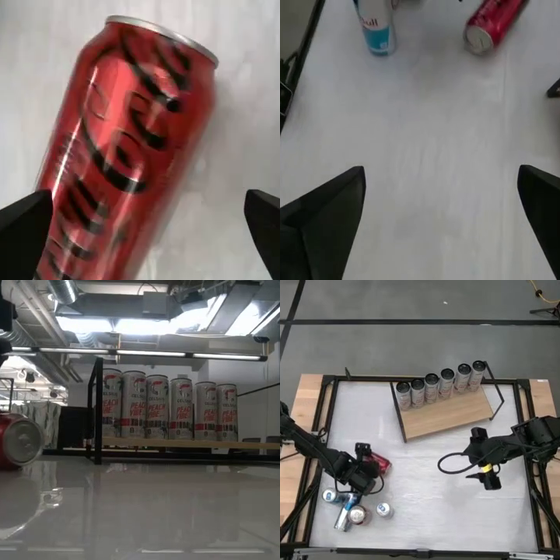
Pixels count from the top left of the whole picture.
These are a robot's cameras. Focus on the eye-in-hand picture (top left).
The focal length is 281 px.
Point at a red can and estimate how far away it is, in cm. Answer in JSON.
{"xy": [122, 162], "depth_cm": 10.7}
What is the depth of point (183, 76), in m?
0.10
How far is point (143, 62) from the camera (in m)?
0.10
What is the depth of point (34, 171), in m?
0.20
